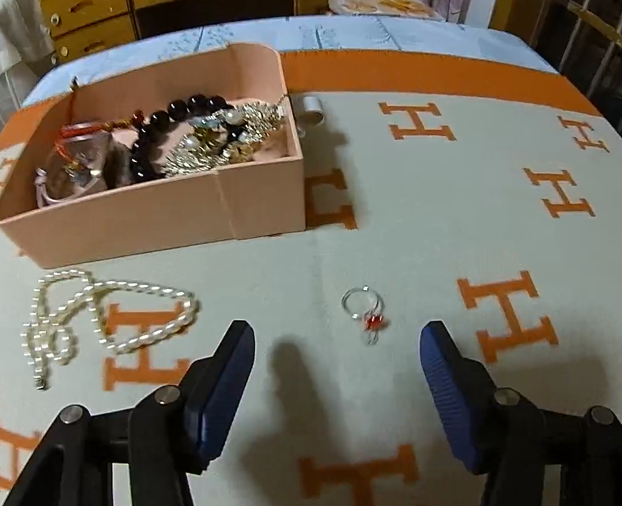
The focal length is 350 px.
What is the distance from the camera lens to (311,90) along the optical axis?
0.244m

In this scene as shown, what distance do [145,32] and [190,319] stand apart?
109.0 centimetres

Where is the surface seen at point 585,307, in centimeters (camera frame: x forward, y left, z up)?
(14.5, -15.0, -3.2)

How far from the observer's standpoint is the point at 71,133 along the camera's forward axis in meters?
0.176

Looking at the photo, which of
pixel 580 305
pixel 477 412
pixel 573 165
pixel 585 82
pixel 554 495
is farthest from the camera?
pixel 585 82

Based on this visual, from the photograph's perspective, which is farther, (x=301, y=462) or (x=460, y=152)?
(x=460, y=152)

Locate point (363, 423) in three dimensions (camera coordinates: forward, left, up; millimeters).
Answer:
(124, -20, -68)

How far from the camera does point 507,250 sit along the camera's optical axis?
6.54 inches

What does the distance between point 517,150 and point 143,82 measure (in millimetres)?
275

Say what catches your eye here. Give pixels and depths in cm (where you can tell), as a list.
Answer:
- H-patterned blanket (448, 209): 18.1 cm
- pink box (155, 220): 15.0 cm
- small silver band (314, 111)
- tangled pearl necklace (105, 316)

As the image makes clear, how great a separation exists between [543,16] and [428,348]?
2.998ft

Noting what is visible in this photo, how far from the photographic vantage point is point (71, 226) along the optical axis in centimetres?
14.0

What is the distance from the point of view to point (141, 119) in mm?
206

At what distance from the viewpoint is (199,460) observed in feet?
0.214

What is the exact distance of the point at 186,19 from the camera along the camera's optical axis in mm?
817

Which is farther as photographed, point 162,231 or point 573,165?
point 573,165

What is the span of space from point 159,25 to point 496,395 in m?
1.162

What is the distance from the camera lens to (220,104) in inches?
8.46
